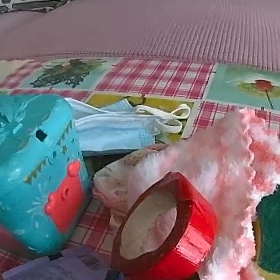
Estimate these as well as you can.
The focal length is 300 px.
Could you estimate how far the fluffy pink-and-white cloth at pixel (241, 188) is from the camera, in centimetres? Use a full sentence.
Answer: The z-distance from the camera to the fluffy pink-and-white cloth at pixel (241, 188) is 14.6 centimetres.
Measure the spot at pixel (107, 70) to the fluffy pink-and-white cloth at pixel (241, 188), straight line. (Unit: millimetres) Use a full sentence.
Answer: The segment joining the spot at pixel (107, 70) and the fluffy pink-and-white cloth at pixel (241, 188) has a length of 269 millimetres.
